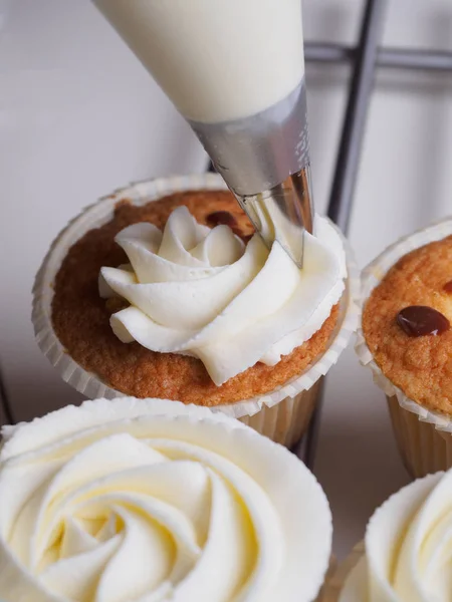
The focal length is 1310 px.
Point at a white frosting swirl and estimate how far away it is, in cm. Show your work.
Pixel: (222, 293)
Edges: (99, 289), (341, 295)
Apparent span = sqrt((341 - 99)**2 + (295 - 289)**2) = 242 px
True span ~ 5.1 cm
Depth = focal length * true span / apparent span = 1310 * 5.1 / 242 = 27.6 cm
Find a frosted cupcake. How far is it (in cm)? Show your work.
Pixel: (193, 305)
Edges: (42, 269), (347, 341)
Apparent span = sqrt((347 - 42)**2 + (341 - 269)**2) = 313 px
True span ~ 6.7 cm
Depth = focal length * true span / apparent span = 1310 * 6.7 / 313 = 28.0 cm
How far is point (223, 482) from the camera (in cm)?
22.4
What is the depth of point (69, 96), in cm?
38.1
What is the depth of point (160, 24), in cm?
21.8
